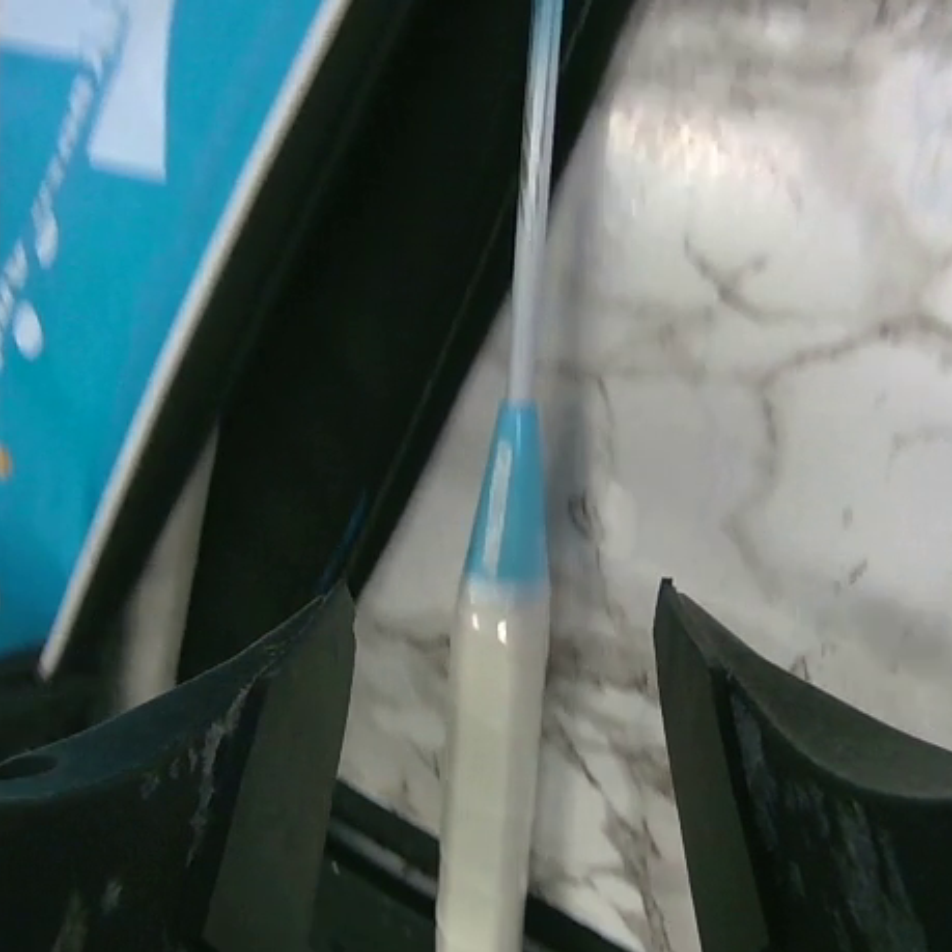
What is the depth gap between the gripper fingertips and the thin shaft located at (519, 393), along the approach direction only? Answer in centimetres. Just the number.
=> 6.6
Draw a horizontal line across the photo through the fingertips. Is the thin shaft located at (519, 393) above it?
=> yes
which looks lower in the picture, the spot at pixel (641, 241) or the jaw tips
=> the jaw tips
